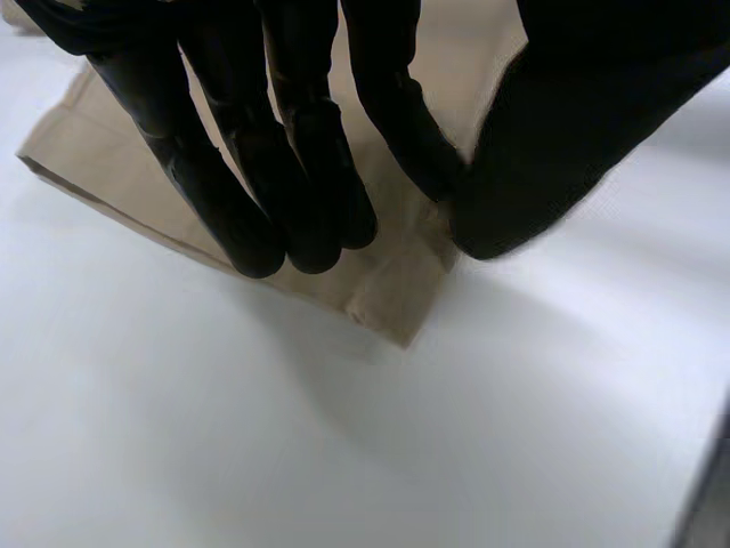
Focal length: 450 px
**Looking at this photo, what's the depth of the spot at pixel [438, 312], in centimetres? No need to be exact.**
approximately 18 cm

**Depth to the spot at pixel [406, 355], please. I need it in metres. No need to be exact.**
approximately 0.18 m

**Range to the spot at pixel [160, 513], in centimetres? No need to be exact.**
approximately 16 cm

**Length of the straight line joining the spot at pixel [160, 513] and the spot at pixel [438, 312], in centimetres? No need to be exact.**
approximately 13 cm

